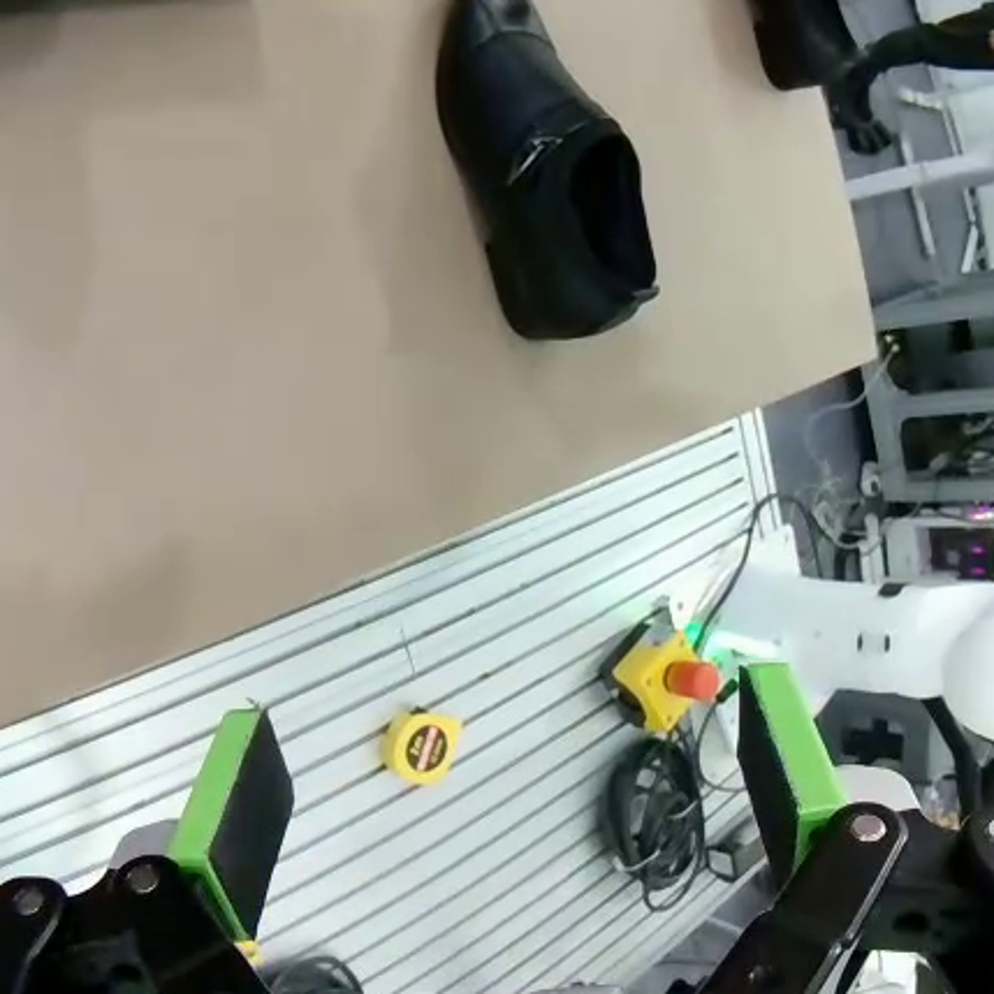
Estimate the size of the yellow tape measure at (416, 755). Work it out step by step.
True size ≈ 5.9 cm
Opposite edges: (409, 783), (428, 713)
Size in the image = sqrt((428 - 409)^2 + (783 - 713)^2) = 73 px
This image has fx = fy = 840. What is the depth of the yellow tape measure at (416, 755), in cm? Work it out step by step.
Distance from the camera = focal length * true size / size in the image = 840 * 5.9 / 73 = 67.9 cm
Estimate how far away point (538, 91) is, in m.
0.50
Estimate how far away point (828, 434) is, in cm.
248.8
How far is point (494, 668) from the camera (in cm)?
73.0
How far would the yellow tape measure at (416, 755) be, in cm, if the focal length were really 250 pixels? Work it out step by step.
Distance from the camera = focal length * true size / size in the image = 250 * 5.9 / 73 = 20.2 cm
